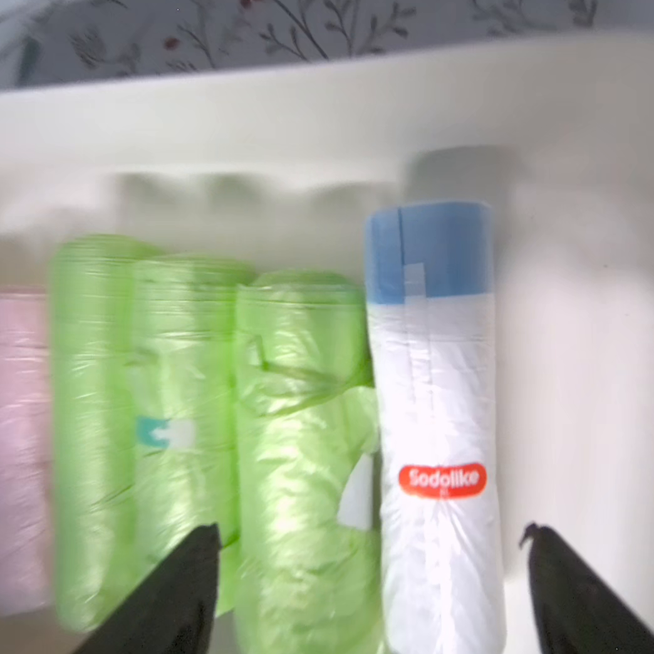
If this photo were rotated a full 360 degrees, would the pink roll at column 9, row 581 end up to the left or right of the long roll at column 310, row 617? left
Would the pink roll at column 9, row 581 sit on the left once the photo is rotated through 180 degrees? no
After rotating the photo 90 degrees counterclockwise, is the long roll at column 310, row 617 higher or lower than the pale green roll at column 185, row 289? higher
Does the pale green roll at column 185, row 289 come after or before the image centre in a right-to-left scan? after
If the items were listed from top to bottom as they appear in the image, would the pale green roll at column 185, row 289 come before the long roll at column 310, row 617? yes
